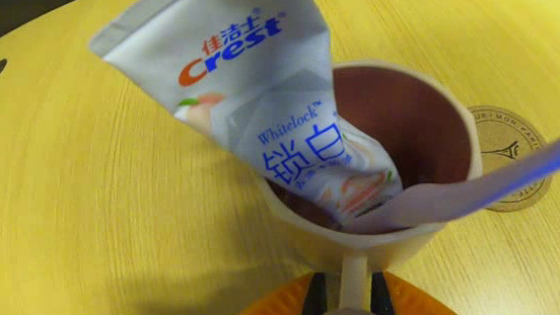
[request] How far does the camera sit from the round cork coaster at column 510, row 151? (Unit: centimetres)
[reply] 18.8 centimetres.
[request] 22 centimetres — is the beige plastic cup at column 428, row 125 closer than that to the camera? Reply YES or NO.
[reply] YES.
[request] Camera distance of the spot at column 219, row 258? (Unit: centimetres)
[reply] 18.4 centimetres.
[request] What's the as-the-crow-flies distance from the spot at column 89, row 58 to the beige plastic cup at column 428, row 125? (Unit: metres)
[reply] 0.340 metres.
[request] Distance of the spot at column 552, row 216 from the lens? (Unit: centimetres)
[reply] 15.9 centimetres.
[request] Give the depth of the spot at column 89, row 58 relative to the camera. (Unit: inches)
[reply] 11.7 inches.
